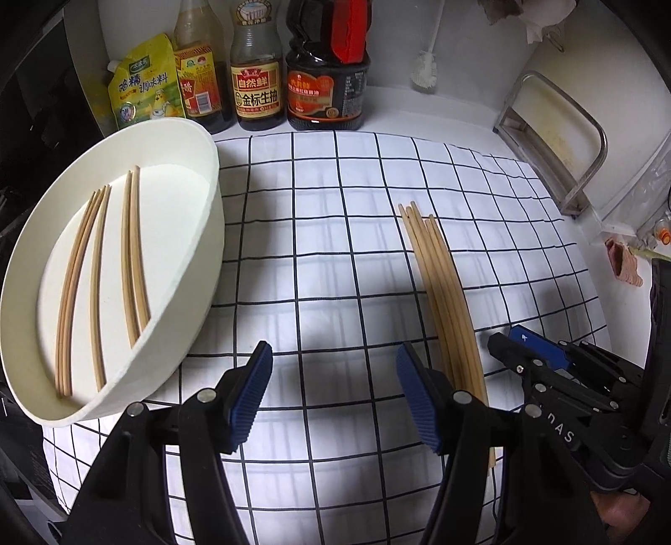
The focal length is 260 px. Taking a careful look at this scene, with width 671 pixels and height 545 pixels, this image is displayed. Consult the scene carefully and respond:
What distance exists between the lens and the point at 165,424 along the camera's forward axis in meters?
0.062

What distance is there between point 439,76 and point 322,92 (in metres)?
0.220

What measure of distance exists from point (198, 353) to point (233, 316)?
3.9 cm

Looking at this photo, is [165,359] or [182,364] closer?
[165,359]

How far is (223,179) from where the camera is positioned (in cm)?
23.7

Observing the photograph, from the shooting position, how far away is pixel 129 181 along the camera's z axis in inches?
7.99

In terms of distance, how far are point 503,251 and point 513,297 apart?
0.052m

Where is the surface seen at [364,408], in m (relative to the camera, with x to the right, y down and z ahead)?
(0.020, 0.086, 0.159)

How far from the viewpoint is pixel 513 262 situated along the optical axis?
0.728 ft

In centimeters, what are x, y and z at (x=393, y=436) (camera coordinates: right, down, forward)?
(4.0, 10.6, 15.0)

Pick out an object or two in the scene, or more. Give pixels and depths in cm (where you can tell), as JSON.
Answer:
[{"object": "metal rack", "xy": [557, 139]}, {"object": "white basin", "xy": [197, 218]}, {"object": "yellow seasoning pouch", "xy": [140, 84]}, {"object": "white brush", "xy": [423, 69], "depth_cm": 26.6}]

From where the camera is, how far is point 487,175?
0.872 feet

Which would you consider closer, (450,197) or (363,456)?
(363,456)

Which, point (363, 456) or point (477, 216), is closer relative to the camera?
point (363, 456)

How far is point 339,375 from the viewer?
6.60 inches

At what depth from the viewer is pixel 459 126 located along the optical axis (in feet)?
1.127

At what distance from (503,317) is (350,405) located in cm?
15.5

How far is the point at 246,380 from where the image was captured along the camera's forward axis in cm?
8.5
